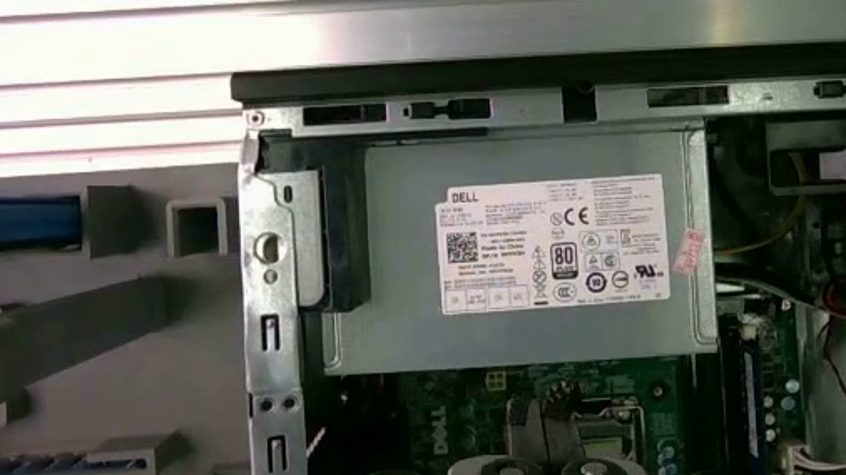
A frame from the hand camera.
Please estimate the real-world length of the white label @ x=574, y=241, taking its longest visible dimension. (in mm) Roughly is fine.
77
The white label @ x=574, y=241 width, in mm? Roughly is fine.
42
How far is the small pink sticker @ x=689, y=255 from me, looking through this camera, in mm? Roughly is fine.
225
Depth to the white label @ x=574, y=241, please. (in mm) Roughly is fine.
224
